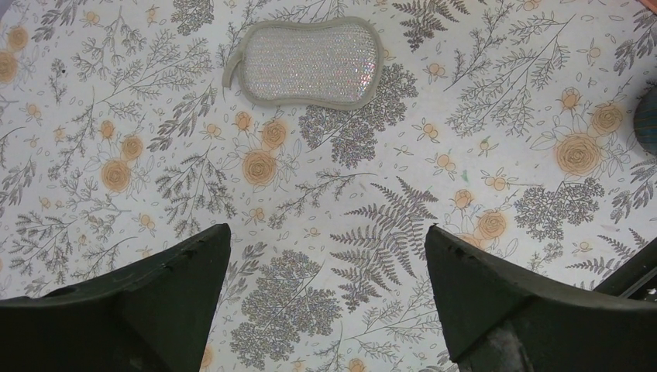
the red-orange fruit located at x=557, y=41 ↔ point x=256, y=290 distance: no red-orange fruit in view
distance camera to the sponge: 0.340 m
